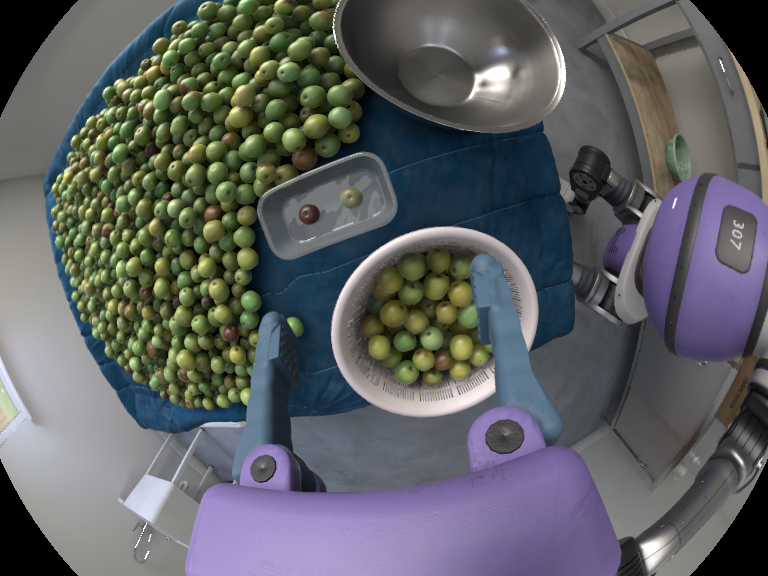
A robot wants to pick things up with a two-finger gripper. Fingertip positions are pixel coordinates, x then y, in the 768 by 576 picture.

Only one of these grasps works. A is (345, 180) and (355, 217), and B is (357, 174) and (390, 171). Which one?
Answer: A

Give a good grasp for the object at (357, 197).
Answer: [[348, 215], [357, 180]]

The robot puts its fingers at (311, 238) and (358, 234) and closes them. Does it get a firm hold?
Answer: No

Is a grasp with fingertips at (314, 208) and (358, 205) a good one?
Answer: No

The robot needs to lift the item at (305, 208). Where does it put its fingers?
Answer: [[310, 197], [315, 231]]

